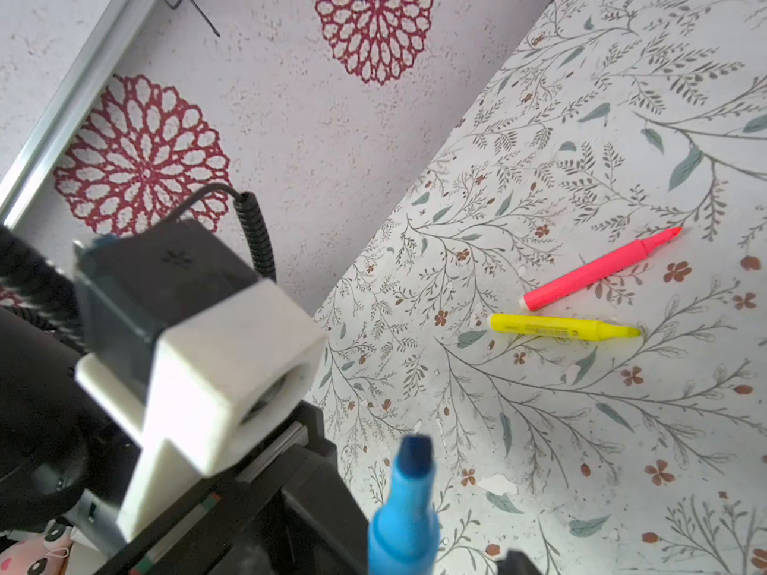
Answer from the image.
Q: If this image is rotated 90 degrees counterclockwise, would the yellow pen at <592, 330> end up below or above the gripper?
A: above
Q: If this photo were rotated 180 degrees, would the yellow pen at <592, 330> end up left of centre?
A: yes
